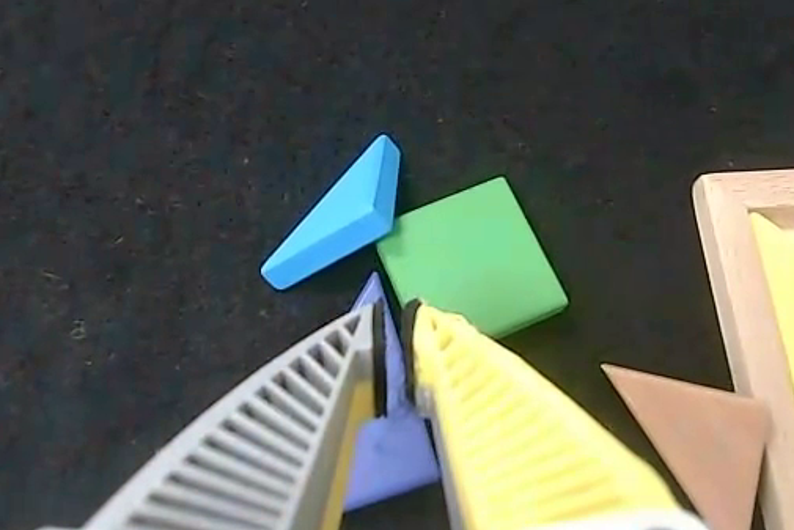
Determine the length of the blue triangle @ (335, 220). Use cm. About 3.9cm.
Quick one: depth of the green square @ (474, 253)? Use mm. Around 168mm.
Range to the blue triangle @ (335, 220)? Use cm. I'd say 16.5cm.
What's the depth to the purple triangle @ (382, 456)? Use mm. Looks like 149mm.
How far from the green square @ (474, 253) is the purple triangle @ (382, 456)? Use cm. Roughly 4.9cm in a straight line.
